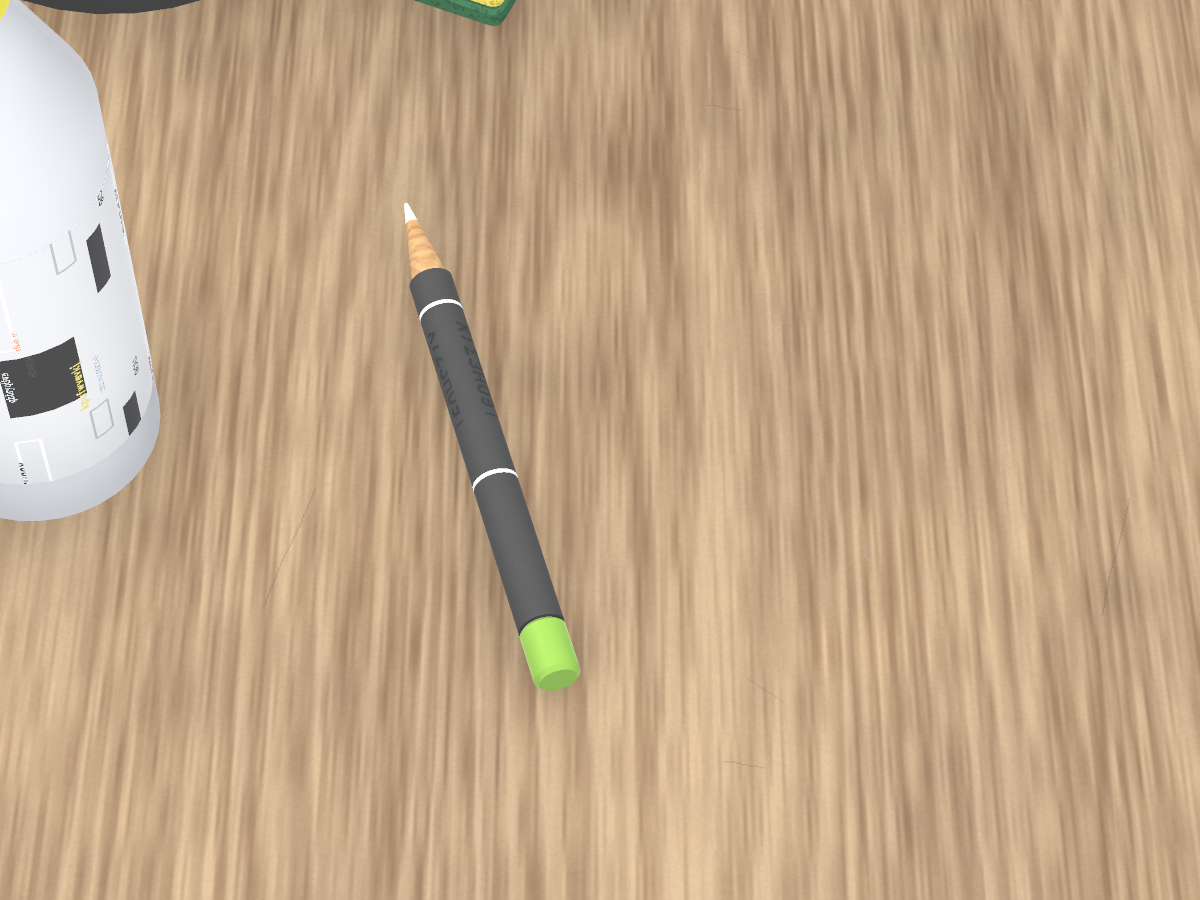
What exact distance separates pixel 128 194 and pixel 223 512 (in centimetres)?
9.6

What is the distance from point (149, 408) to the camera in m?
0.613

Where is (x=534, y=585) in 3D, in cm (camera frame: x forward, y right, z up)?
(59.1, -1.4, -2.9)

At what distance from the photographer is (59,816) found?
0.569m

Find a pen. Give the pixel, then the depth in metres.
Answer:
(490,467), 0.608 metres

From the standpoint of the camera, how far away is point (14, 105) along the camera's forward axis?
20.37 inches

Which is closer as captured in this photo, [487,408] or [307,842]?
[307,842]

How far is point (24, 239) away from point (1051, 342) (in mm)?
244

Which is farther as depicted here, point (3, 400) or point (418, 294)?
point (418, 294)

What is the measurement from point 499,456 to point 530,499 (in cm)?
1.3

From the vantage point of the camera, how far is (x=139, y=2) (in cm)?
69.4

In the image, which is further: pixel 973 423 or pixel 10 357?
pixel 973 423

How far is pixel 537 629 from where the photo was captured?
1.919 feet

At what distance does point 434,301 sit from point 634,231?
0.056 meters

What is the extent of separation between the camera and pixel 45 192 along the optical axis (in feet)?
1.731

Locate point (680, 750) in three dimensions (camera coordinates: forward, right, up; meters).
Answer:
(0.581, 0.017, -0.064)

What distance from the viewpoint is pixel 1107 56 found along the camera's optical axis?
27.32 inches

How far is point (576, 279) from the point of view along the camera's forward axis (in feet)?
2.136
